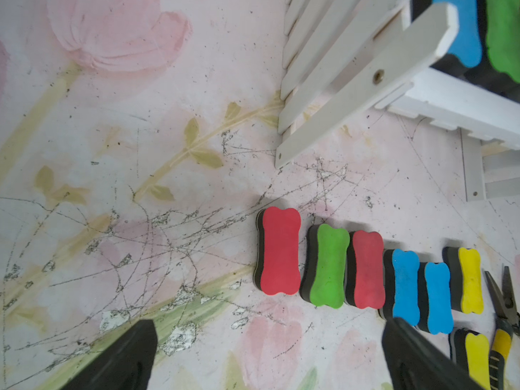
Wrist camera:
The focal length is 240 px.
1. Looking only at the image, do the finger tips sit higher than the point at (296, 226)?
No.
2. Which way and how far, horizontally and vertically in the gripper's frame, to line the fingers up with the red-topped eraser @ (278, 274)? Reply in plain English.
It's 0.7 centimetres right and 6.3 centimetres down in the gripper's frame.
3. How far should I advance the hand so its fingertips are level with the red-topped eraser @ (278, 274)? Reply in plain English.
9.6 centimetres in the pointing direction.
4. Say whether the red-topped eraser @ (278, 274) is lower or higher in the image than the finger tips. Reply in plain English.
In the image, the red-topped eraser @ (278, 274) appears higher than the finger tips.
